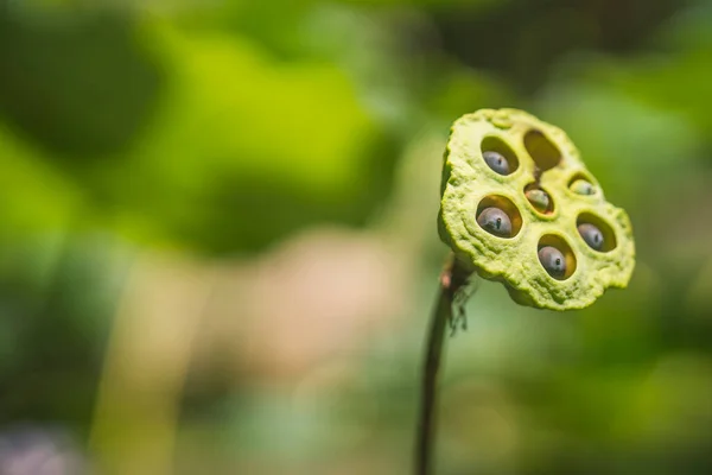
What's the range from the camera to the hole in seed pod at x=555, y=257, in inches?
15.6
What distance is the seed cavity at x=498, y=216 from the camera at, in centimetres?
39.1
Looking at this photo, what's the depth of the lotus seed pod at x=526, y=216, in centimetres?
40.0
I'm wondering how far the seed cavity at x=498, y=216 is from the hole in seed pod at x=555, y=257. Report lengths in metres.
0.023
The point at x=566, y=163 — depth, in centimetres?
43.3
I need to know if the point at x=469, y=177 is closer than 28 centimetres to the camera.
No
